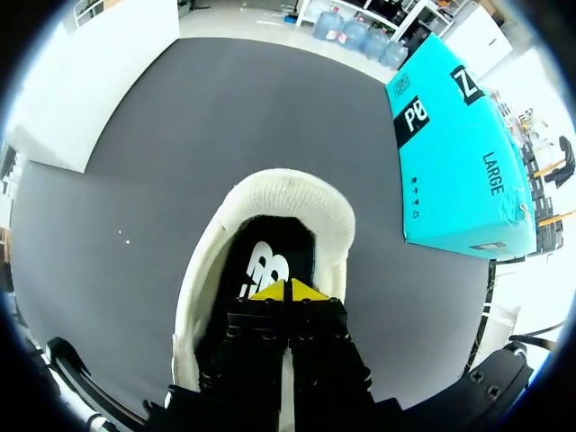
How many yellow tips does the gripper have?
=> Two yellow tips
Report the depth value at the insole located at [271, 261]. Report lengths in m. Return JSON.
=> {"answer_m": 0.119}
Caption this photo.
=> A gripper reaches over a cream-rimmed, shoe-like item on a grey table near a bright blue box.
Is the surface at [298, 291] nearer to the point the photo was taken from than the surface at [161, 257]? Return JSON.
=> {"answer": true}
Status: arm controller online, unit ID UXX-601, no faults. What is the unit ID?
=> UXX-601
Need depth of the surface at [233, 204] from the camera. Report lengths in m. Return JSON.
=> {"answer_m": 0.092}
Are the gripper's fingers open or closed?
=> Closed
